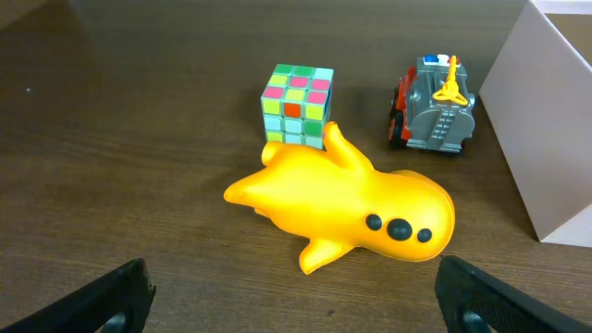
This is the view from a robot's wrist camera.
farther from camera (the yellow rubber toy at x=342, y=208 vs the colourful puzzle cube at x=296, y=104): the colourful puzzle cube
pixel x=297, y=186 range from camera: 19.2 cm
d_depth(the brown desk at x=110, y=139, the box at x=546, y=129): 8.5 cm
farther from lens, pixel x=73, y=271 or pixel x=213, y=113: pixel x=213, y=113
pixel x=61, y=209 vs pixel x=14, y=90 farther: pixel x=14, y=90
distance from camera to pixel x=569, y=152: 20.0 cm
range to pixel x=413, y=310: 19.6 cm
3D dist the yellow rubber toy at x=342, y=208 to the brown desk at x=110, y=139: 25.9 cm
